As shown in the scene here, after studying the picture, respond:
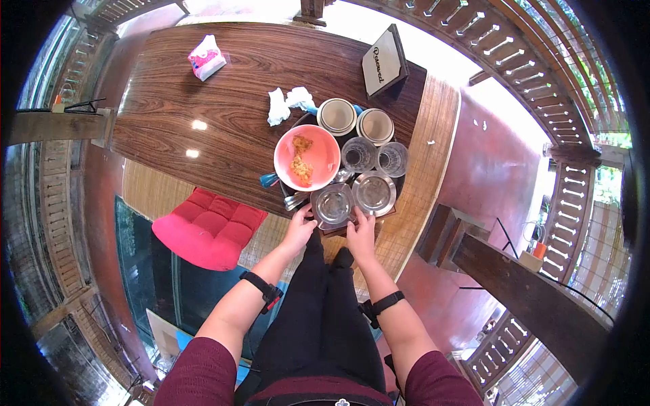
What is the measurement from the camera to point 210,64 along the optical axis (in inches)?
17.79

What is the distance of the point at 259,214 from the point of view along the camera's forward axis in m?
0.899

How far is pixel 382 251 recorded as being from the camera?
1.014 meters

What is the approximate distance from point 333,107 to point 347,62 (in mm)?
172

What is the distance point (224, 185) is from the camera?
0.570 m

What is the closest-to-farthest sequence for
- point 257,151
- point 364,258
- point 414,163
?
point 364,258, point 257,151, point 414,163

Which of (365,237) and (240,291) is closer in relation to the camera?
(240,291)

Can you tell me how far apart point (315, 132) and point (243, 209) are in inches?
21.52

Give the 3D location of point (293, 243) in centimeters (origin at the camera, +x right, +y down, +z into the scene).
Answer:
(-5.6, 8.7, 42.2)

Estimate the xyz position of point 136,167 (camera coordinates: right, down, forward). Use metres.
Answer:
(-1.171, -0.219, 0.918)

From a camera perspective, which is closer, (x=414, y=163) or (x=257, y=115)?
(x=257, y=115)

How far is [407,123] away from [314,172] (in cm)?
31.4

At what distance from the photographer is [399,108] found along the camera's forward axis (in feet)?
1.738

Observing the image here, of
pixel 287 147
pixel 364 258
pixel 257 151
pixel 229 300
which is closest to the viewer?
pixel 229 300

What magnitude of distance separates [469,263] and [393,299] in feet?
1.966

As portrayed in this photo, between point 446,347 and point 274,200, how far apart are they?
189.3 cm

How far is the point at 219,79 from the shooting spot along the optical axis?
1.686ft

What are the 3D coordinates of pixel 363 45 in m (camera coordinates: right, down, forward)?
(0.136, -0.487, 0.505)

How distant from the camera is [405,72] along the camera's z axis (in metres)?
0.344

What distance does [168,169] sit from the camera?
21.67 inches

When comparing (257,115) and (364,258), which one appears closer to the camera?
(364,258)

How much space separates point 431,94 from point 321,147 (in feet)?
2.666

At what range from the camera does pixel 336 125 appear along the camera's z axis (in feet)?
1.706
